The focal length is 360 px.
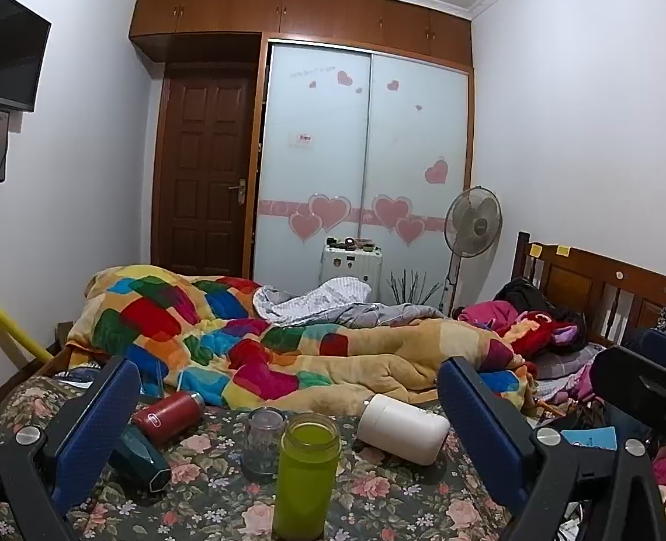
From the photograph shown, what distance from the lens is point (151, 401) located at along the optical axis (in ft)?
2.302

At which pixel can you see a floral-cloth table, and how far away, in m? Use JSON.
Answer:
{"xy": [200, 530], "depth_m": 0.340}

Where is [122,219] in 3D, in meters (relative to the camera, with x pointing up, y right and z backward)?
(0.390, -1.628, -2.440)

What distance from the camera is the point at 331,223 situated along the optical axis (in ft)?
8.077

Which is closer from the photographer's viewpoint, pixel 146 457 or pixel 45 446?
pixel 45 446

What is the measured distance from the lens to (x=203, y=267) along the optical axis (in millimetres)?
2996

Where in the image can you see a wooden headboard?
(627, 291)

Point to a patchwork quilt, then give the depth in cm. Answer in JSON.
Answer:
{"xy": [288, 349], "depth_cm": 104.1}

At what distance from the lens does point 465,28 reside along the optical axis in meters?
2.250

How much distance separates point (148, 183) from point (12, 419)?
276.0 centimetres

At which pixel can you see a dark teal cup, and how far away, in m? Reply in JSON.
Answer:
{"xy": [139, 457], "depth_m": 0.374}

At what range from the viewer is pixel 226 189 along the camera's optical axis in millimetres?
2884

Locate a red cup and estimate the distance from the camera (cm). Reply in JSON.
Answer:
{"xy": [168, 411], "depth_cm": 49.0}

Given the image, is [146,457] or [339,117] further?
[339,117]

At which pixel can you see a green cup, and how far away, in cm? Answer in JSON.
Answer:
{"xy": [305, 478], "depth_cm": 31.6}

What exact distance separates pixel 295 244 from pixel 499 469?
2415mm

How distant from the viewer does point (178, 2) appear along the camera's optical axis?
190.9 cm

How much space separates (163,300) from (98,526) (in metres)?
0.792

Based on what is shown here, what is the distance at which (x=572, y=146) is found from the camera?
140.6 centimetres

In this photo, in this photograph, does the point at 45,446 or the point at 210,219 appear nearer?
the point at 45,446

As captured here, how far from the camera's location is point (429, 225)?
253.6 cm

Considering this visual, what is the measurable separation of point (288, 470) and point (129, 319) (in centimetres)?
76.4

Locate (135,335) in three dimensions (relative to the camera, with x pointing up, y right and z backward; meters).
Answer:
(-0.177, -0.520, -0.841)
